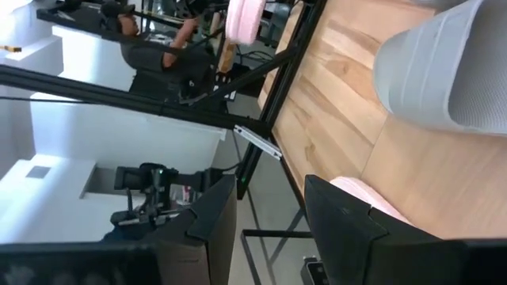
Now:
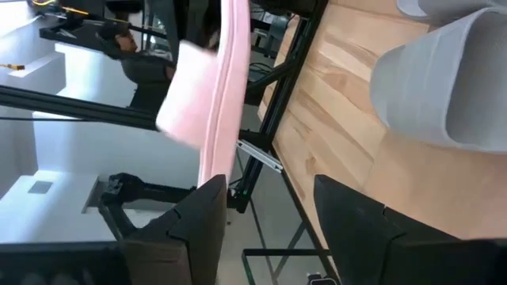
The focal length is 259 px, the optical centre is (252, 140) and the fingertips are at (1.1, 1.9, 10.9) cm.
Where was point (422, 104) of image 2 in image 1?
[425, 89]
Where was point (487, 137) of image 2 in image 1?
[489, 119]
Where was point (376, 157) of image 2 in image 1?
[376, 143]
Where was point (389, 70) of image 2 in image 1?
[392, 55]
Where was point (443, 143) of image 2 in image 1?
[444, 127]
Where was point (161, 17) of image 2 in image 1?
[162, 1]
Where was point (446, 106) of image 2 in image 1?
[449, 90]
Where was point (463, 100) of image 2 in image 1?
[466, 85]
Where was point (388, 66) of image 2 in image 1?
[391, 51]
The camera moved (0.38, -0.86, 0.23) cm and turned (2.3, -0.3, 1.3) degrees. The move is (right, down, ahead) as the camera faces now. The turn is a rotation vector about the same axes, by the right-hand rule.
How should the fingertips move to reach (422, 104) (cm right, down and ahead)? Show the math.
Match in image 1: (425, 89)
Lens distortion: small
With the camera's turn undone = (425, 89) rotated by (-2.3, 0.3, -1.3) degrees = (425, 96)
Shift in y = 96 - 104 = -8 px, too small to triangulate
Estimated depth ≈ 20.1 cm
Right of the camera ≈ 13.4 cm
Down from the camera ≈ -2.8 cm
From the fingertips = (right, down, depth) - fingertips = (13.4, -2.8, 20.1) - (1.1, 1.9, 10.9) = (12.3, -4.7, 9.2) cm
Between the fingers? no
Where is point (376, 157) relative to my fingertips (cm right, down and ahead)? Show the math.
Match in image 1: (376, 143)
Lens distortion: small
With the camera's turn undone = (376, 143) rotated by (-2.3, 0.3, -1.3) degrees = (378, 151)
Shift in y = 151 - 157 = -6 px, too small to triangulate
Estimated depth ≈ 31.9 cm
Right of the camera ≈ 15.5 cm
Down from the camera ≈ 2.1 cm
From the fingertips = (right, down, depth) - fingertips = (15.5, 2.1, 31.9) - (1.1, 1.9, 10.9) = (14.4, 0.2, 21.0) cm
Between the fingers? no
